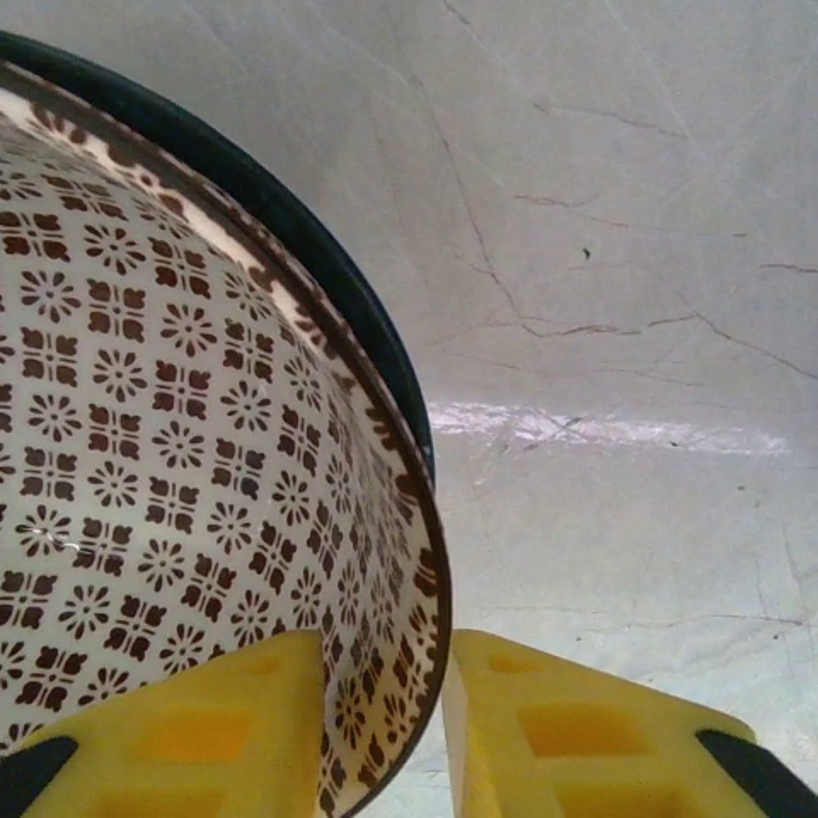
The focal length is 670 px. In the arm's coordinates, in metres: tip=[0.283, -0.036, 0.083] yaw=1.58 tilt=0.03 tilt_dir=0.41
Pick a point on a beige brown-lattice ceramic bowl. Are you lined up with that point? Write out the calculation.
Beige brown-lattice ceramic bowl: pixel (46, 426)
Going straight down, the gripper lands at: (382, 664)
Gap right in the picture ≈ -0.063 m
Gap up in the picture ≈ 0.014 m
Picture right, in the arm's axes = (cos(yaw), sin(yaw)) = (cos(1.58), sin(1.58)) = (-0.009, 1.000)
Picture up, in the arm's axes = (-sin(yaw), cos(yaw)) = (-1.000, -0.009)
Move = gap right * picture right + gap up * picture up = -0.063 * (-0.009, 1.000) + 0.014 * (-1.000, -0.009) = (-0.013, -0.063) m
Target = tip + move = (0.283, -0.036) + (-0.013, -0.063) = (0.270, -0.099) m
Distance to move = sqrt((-0.013)^2 + (-0.063)^2) = 0.064 m
Lined up (within 0.02 m)? 0.064 >= 0.02, so no
